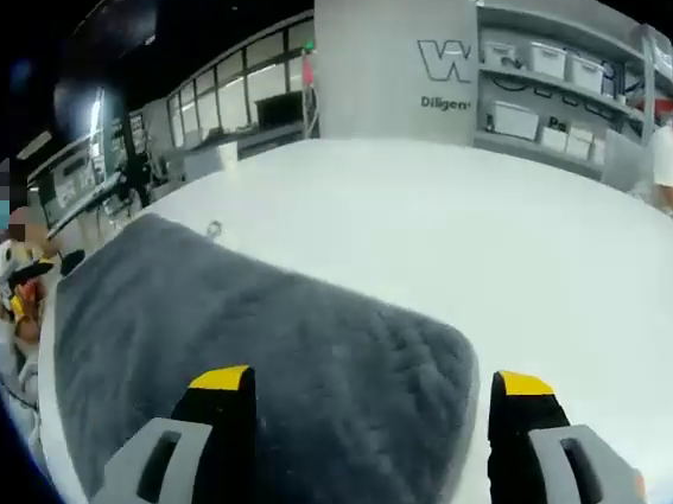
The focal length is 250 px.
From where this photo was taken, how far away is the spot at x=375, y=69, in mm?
2032 mm.
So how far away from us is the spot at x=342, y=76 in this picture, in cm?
215.0 cm.
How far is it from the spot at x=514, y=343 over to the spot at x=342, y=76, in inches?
108.8 in.
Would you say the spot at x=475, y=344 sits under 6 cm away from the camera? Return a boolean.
False
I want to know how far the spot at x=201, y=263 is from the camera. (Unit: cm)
26.6 cm.
